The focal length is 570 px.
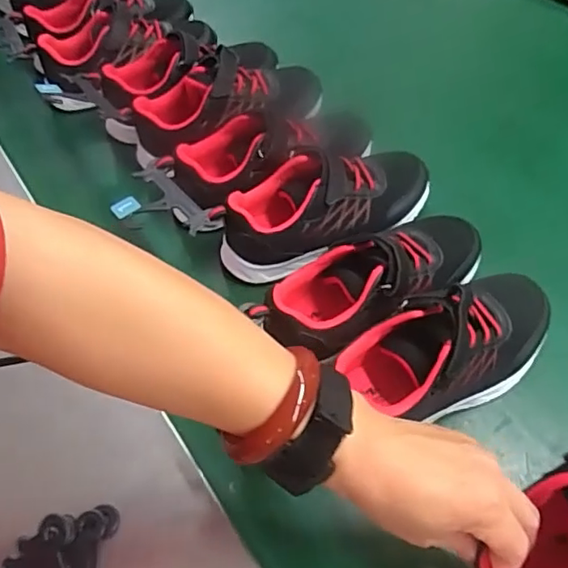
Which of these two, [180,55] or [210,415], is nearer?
[210,415]

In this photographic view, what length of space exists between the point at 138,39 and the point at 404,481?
2.050ft

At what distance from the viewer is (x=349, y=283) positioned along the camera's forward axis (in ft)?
1.522

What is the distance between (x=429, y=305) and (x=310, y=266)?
0.106 m

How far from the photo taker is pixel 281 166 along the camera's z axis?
532 millimetres

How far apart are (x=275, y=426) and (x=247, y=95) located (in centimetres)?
43.9

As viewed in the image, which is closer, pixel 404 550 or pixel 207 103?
pixel 404 550

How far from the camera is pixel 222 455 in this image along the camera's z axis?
424 millimetres

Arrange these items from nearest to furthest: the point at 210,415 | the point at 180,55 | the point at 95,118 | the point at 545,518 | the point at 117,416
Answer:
the point at 210,415
the point at 545,518
the point at 117,416
the point at 180,55
the point at 95,118

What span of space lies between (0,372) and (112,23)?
0.472 meters

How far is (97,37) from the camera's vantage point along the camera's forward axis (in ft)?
2.284

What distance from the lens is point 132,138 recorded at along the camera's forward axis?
26.22 inches

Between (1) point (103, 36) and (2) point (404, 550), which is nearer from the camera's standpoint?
(2) point (404, 550)

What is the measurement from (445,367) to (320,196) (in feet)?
0.630

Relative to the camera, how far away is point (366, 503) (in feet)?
0.983

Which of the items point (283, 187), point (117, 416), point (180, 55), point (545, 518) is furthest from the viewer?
point (180, 55)

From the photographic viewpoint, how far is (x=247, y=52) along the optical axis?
720mm

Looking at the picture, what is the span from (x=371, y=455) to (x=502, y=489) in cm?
7.5

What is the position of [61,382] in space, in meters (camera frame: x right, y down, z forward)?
(-0.170, 0.075, 0.432)

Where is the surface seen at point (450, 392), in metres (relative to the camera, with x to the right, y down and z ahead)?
(0.123, 0.080, 0.420)

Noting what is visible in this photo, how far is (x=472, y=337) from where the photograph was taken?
1.371 feet

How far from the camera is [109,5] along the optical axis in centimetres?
70.7

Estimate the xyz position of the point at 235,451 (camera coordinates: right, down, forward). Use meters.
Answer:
(-0.026, 0.087, 0.295)
